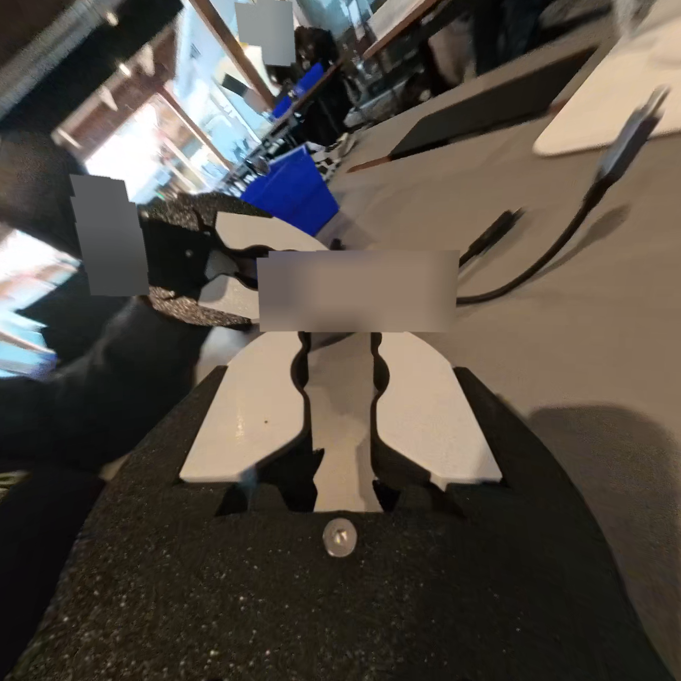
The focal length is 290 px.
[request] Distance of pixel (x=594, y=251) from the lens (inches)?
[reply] Close to 6.4 inches.
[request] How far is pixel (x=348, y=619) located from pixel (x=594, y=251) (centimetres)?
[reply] They're about 21.0 centimetres apart.
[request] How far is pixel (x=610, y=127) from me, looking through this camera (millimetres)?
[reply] Roughly 207 millimetres.
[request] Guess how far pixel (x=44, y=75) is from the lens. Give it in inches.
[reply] Somewhere near 130.4 inches.
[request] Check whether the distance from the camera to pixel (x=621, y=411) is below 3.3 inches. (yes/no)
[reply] no
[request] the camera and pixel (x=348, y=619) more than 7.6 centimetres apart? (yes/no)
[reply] no
